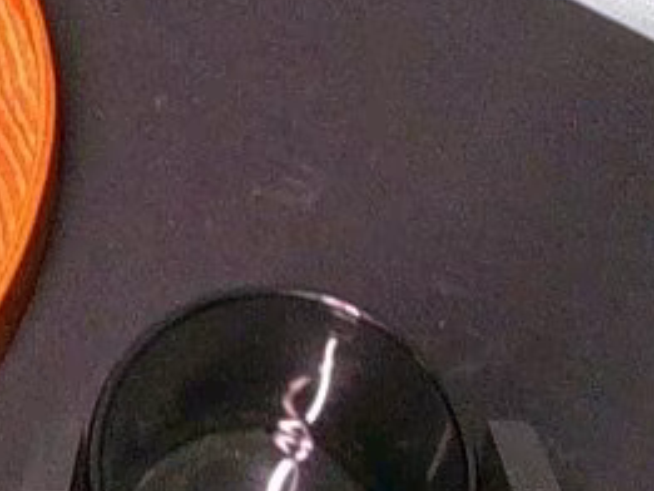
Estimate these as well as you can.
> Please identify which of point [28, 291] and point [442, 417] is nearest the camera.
point [442, 417]
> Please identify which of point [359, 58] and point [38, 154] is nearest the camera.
point [38, 154]
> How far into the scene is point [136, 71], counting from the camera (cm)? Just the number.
29.6
